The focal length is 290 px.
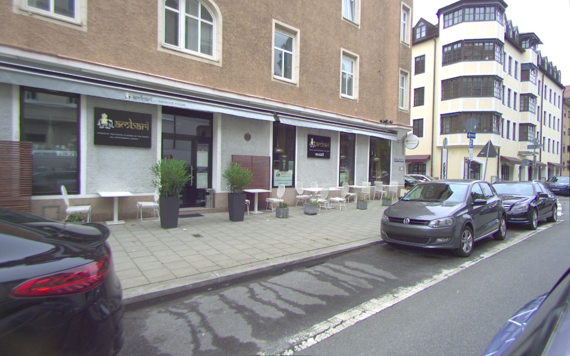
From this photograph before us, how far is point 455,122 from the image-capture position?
2794 cm

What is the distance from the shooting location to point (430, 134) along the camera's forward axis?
29.7 metres

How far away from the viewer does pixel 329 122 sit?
12391 millimetres

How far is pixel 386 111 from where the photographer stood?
15474mm

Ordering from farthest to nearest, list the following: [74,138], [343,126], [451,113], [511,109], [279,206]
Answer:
1. [511,109]
2. [451,113]
3. [343,126]
4. [279,206]
5. [74,138]

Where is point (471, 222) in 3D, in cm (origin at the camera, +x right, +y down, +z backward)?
(375, 92, -581)

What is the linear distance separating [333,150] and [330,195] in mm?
1940

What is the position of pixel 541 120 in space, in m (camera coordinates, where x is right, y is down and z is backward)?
(32.87, -6.64, -37.26)

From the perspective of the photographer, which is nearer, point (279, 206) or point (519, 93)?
point (279, 206)

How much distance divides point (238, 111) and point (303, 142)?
3316 mm

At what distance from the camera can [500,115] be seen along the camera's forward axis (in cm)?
2769

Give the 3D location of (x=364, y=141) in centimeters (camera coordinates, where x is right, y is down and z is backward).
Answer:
(407, -158, -1441)

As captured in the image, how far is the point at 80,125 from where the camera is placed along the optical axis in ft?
23.9

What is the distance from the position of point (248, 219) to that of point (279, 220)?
2.93ft

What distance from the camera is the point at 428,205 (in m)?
5.85

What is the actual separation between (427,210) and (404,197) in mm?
1291

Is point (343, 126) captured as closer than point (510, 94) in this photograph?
Yes

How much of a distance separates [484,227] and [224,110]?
290 inches

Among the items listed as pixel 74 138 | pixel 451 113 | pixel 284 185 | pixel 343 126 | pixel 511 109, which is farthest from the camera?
pixel 511 109

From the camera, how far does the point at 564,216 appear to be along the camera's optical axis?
11.5 metres

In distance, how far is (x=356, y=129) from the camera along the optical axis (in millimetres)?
13504

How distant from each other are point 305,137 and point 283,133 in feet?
2.94
